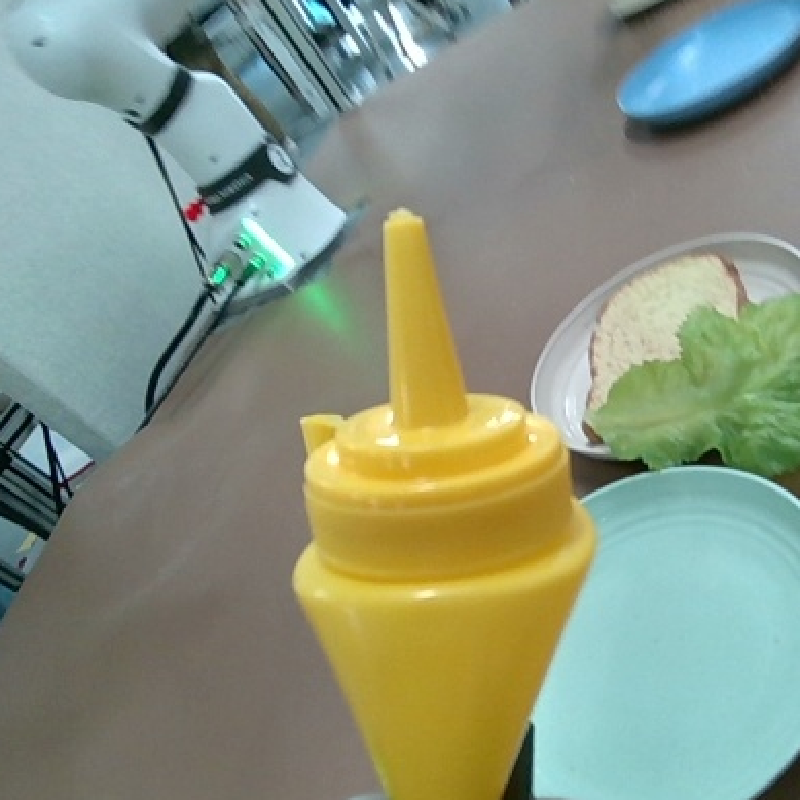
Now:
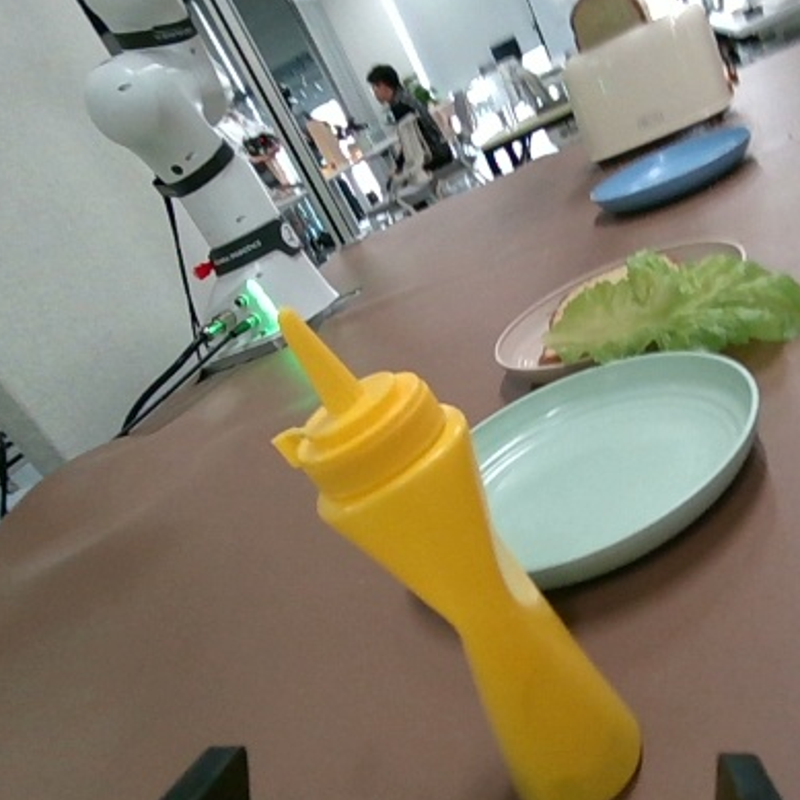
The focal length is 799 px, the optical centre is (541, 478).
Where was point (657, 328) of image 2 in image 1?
[718, 418]
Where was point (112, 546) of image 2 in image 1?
[163, 597]
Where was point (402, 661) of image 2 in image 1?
out of view
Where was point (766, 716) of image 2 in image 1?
out of view
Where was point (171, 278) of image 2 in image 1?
[162, 191]
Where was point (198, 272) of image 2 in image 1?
[189, 213]
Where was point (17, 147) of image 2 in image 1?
out of view
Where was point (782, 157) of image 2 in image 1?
out of view
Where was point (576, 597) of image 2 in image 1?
out of view
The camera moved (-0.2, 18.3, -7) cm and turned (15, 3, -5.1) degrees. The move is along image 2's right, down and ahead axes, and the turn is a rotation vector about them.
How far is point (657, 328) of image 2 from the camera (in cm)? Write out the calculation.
Same point in image 1: (718, 418)
Lens distortion: small
Corrected for the turn = (718, 418) rotated by (-15, -3, 5.1) degrees = (672, 643)
Parallax in y = 643 - 328 = 315 px
Pixels from centre = 643 - 478 = 165 px
Depth = (focal length × move down - pixels from centre × move ahead) / parallax = (799 × 18.3 - 165 × (-7)) / 315 = (14621.7 - (-1155)) / 315 = 15776.7 / 315 = 50.1 cm
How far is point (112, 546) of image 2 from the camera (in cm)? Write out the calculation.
Same point in image 1: (163, 597)
Lens distortion: small
Corrected for the turn = (163, 597) rotated by (-15, -3, 5.1) degrees = (60, 790)
Parallax in y = 790 - 546 = 244 px
Pixels from centre = 790 - 478 = 312 px
Depth = (focal length × move down - pixels from centre × move ahead) / parallax = (799 × 18.3 - 312 × (-7)) / 244 = (14621.7 - (-2184)) / 244 = 16805.7 / 244 = 68.9 cm
